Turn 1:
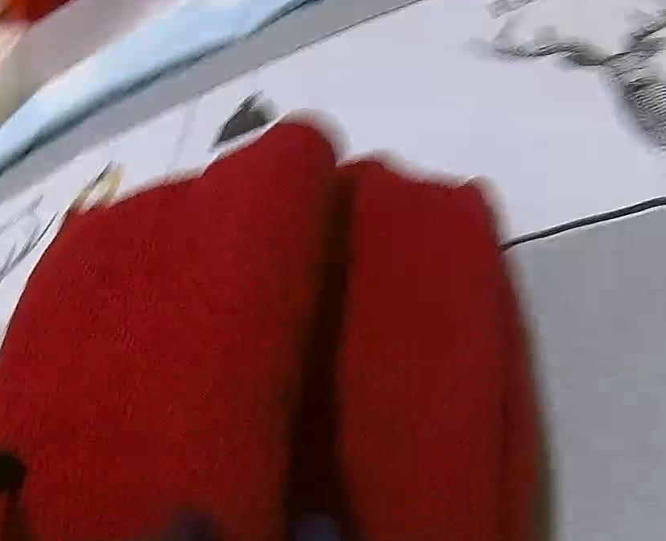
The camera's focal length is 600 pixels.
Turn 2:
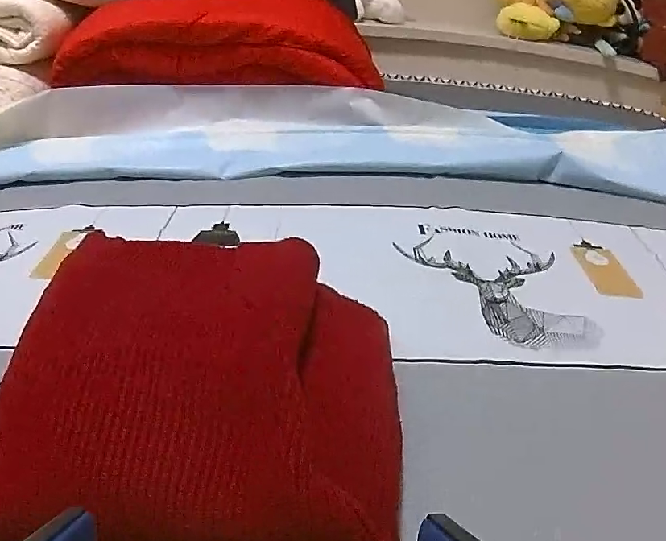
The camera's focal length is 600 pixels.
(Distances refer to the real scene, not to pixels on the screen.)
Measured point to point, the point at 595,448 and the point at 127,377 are 34.7 centimetres apart.
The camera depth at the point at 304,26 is 100.1 centimetres.
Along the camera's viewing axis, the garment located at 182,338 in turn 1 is 22.2 centimetres out.
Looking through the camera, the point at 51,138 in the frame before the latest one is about 76.8 centimetres away.
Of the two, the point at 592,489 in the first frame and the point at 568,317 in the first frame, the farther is the point at 568,317 in the first frame.
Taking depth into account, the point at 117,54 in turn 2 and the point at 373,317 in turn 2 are 75.9 centimetres apart.
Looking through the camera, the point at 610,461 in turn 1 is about 22.2 centimetres away.
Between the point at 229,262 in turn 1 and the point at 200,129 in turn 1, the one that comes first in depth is the point at 229,262 in turn 1.
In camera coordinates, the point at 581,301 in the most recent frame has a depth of 61.3 centimetres.
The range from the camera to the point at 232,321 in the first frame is 21.9 centimetres.
